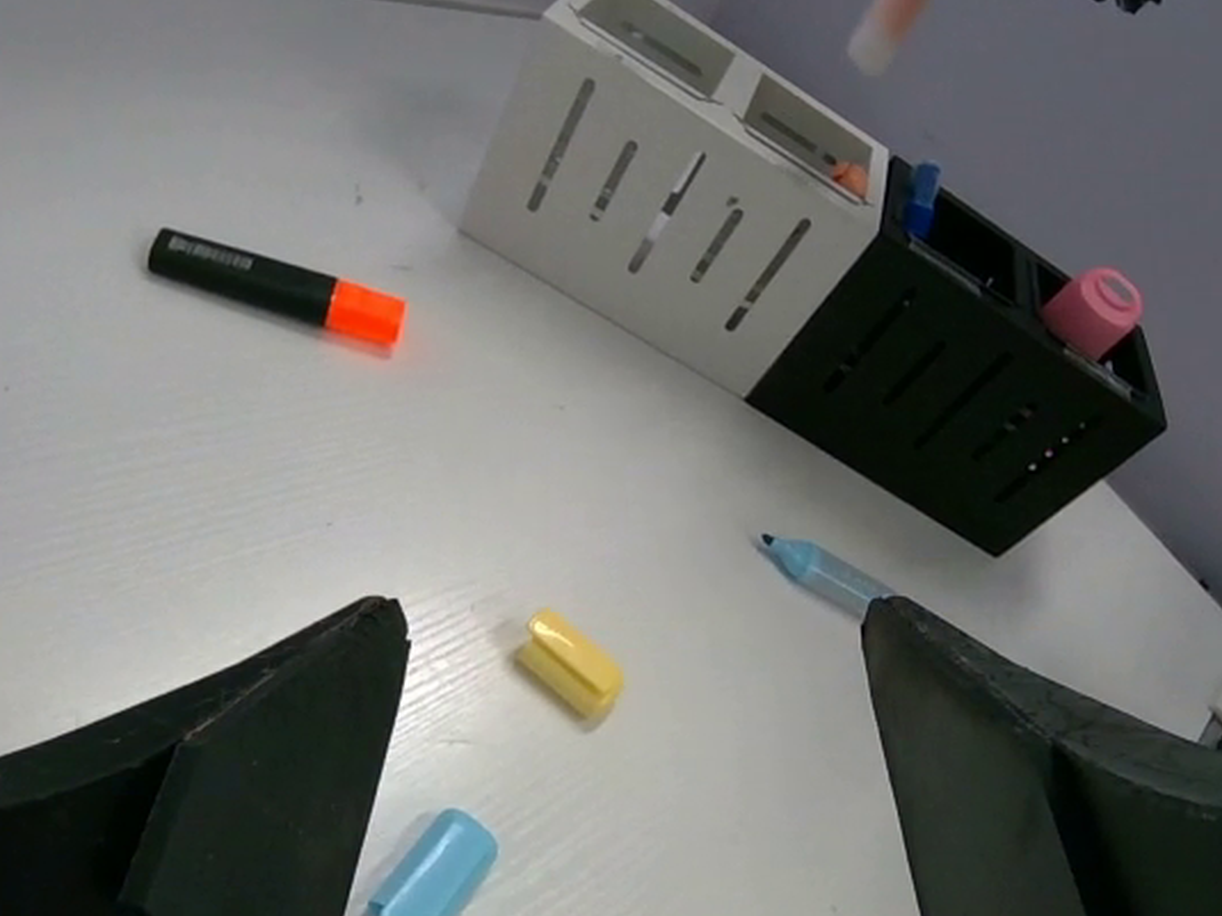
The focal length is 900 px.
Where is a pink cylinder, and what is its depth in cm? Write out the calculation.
Position in the image: (1092, 311)
Edges: (1067, 282), (1123, 339)
Apparent span = √((1123 − 1067)² + (339 − 282)²) = 80 px
True span ≈ 4.3 cm
Depth = focal length × true span ÷ apparent span = 900 × 4.3 ÷ 80 = 48.4 cm
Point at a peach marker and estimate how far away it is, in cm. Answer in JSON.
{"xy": [905, 5], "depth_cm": 38.4}
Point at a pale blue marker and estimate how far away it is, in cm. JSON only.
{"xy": [825, 569], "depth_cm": 45.0}
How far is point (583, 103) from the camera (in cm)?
43.0
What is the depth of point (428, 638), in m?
0.335
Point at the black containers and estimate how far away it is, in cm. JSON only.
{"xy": [958, 389], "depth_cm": 48.5}
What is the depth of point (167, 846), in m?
0.080
